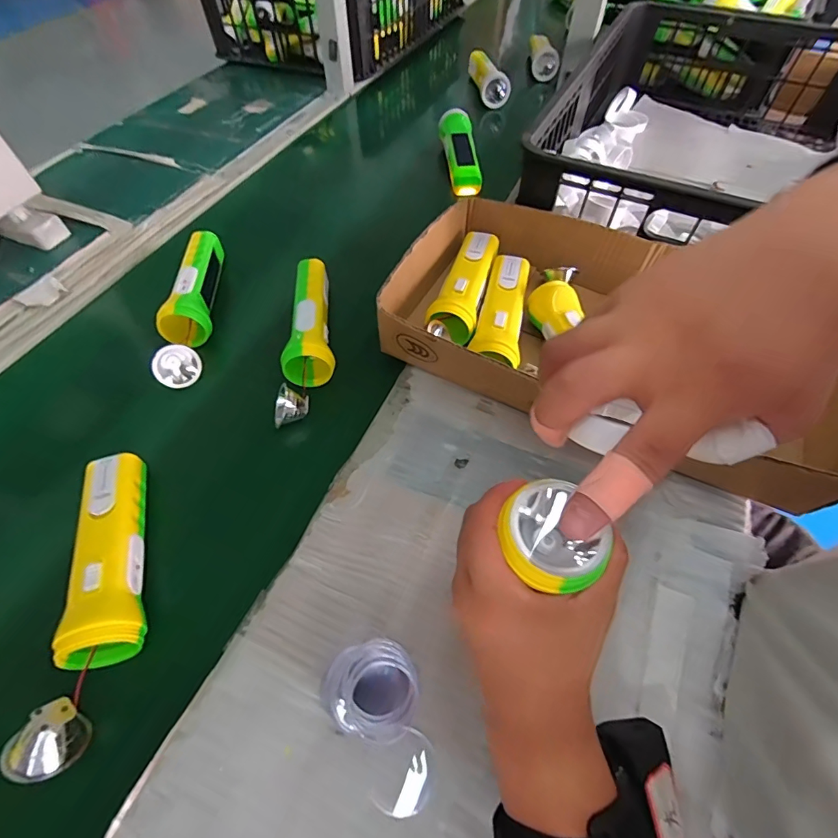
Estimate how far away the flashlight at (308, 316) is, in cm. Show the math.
Opposite edges: (307, 258), (307, 388)
Real size ≈ 14.2 cm
Size in pixels = 388 - 258 = 130 px
Focal length ≈ 440 px
Depth = focal length · real size / size in pixels = 440 · 14.2 / 130 = 48.1 cm
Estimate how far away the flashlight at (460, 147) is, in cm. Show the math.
Opposite edges: (452, 108), (469, 196)
Real size ≈ 14.0 cm
Size in pixels = √((469 - 452)² + (196 - 108)²) = 90 px
Depth = focal length · real size / size in pixels = 440 · 14.0 / 90 = 68.4 cm
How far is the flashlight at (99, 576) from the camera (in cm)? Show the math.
Opposite edges: (134, 454), (93, 669)
Real size ≈ 17.0 cm
Size in pixels = √((134 - 93)² + (669 - 454)²) = 219 px
Depth = focal length · real size / size in pixels = 440 · 17.0 / 219 = 34.2 cm
